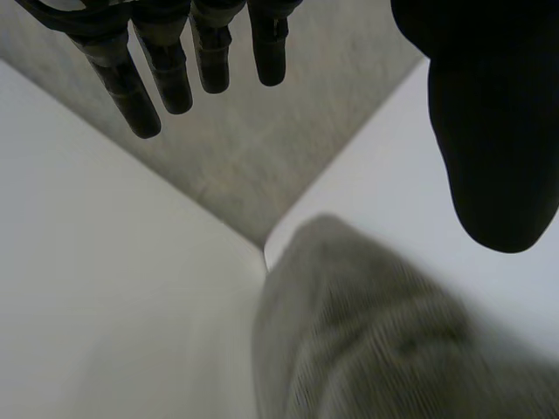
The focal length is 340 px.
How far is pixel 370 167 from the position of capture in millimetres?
463

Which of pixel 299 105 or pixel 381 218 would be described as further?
pixel 299 105

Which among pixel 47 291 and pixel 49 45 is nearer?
pixel 47 291

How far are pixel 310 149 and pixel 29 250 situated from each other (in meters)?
0.416

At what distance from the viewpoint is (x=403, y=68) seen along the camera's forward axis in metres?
0.558

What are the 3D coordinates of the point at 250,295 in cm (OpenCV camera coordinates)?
(-3.9, 10.8, 44.5)

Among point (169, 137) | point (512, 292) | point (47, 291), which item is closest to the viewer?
point (512, 292)

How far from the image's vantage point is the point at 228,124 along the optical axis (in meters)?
0.548

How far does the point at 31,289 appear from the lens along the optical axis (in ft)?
0.898

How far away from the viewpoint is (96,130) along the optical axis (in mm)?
506

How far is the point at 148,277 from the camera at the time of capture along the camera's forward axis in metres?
0.351

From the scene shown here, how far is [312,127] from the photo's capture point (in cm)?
56.9

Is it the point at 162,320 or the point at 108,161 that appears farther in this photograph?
the point at 108,161

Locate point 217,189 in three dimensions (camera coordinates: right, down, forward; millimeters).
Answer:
(-106, -38, 581)

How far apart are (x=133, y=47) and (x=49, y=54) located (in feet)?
0.380

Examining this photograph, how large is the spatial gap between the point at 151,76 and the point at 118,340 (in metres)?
0.384

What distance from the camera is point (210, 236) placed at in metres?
0.505

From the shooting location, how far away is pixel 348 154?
0.556 meters

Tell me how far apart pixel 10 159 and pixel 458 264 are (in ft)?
1.412

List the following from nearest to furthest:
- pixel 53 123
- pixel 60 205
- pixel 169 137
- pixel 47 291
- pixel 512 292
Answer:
pixel 512 292, pixel 47 291, pixel 60 205, pixel 53 123, pixel 169 137

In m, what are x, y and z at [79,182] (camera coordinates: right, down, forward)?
(-0.230, -0.035, 0.388)

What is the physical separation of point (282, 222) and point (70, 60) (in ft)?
1.316

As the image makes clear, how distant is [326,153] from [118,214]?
34.5 cm
